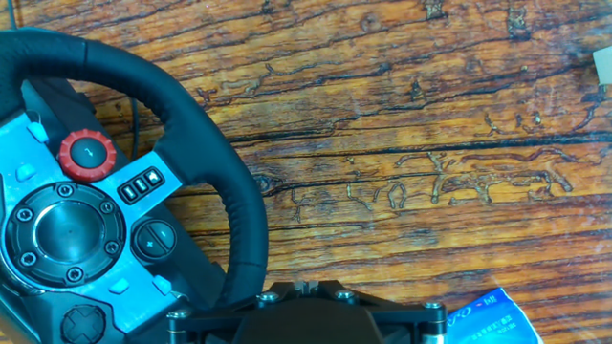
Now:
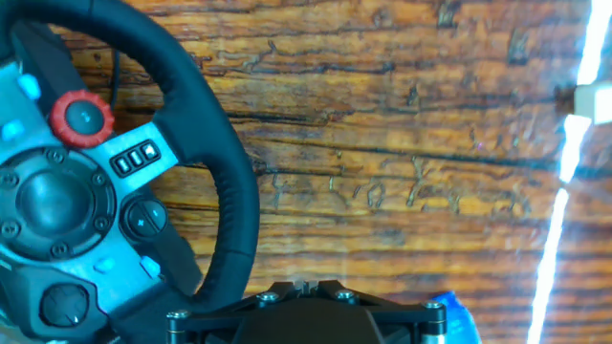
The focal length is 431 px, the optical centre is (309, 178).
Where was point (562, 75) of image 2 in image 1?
[574, 42]
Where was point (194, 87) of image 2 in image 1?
[189, 113]
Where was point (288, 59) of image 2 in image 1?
[286, 78]
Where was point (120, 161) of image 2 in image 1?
[127, 188]
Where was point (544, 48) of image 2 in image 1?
[547, 18]
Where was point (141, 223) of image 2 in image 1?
[150, 244]
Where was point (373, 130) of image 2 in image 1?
[381, 131]
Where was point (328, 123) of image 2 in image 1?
[335, 132]
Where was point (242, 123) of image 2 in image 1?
[253, 145]
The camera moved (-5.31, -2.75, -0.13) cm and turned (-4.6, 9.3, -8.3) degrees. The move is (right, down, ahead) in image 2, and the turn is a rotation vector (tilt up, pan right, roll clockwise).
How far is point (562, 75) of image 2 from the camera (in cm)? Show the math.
In image 1: (574, 42)
Lens distortion: small
With the camera's turn undone = (574, 42) rotated by (4.6, -9.3, 8.3) degrees = (508, 49)
Parallax in x = 508 - 562 = -54 px
Pixels from centre = 508 - 309 = 199 px
Depth = (focal length * move right - pixels from centre * move ahead) / parallax = (431 * (-5.31) - 199 * (-0.13)) / (-54) = (-2288.61 - (-25.87)) / (-54) = -2262.74 / (-54) = 41.9 cm
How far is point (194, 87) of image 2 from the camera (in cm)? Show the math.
In image 1: (189, 113)
Lens distortion: small
With the camera's turn undone = (189, 113) rotated by (4.6, -9.3, 8.3) degrees = (121, 49)
Parallax in x = 121 - 194 = -73 px
Pixels from centre = 121 - 309 = -188 px
Depth = (focal length * move right - pixels from centre * move ahead) / parallax = (431 * (-5.31) - (-188) * (-0.13)) / (-73) = (-2288.61 - 24.44) / (-73) = -2313.05 / (-73) = 31.7 cm
